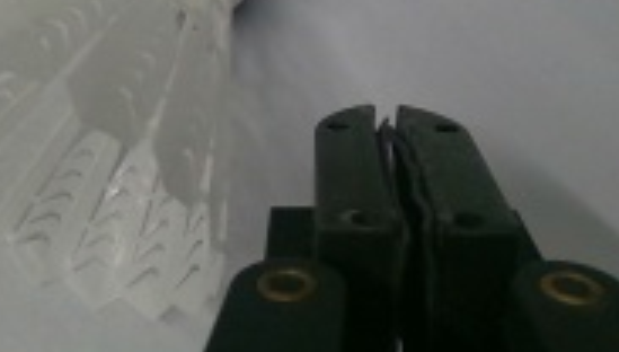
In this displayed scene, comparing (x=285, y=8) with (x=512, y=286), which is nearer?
(x=512, y=286)

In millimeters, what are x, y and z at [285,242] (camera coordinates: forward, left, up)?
(84, 3, -7)

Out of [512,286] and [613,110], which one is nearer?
[512,286]

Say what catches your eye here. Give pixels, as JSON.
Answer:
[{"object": "shuttlecock", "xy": [86, 113]}]

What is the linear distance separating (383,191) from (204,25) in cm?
4.9

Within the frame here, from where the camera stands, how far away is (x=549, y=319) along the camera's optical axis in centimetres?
6.4

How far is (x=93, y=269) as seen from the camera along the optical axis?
13.2 centimetres

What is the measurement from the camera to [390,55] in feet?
0.443

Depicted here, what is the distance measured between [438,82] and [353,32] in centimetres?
2.0

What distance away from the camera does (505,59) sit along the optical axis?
5.09 inches

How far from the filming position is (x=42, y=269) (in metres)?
0.134

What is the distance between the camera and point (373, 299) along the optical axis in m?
0.075

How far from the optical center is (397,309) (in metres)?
0.078

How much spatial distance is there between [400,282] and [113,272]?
6.8 cm

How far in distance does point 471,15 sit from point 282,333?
0.293ft

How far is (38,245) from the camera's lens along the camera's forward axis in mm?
135

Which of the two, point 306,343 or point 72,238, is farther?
point 72,238

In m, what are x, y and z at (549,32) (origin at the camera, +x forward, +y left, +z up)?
(0.129, -0.043, 0.026)
